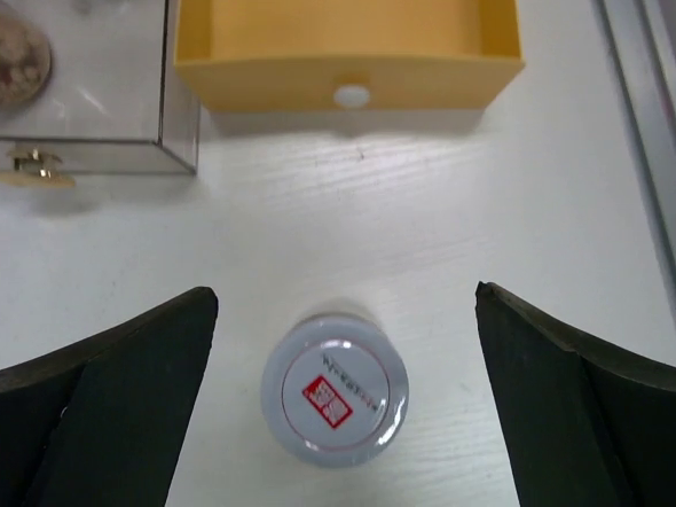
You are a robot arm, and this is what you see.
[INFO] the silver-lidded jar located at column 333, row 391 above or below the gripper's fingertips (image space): below
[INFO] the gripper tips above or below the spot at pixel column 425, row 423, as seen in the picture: above
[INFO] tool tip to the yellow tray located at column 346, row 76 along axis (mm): 145
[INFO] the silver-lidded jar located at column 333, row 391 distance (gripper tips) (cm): 5.6
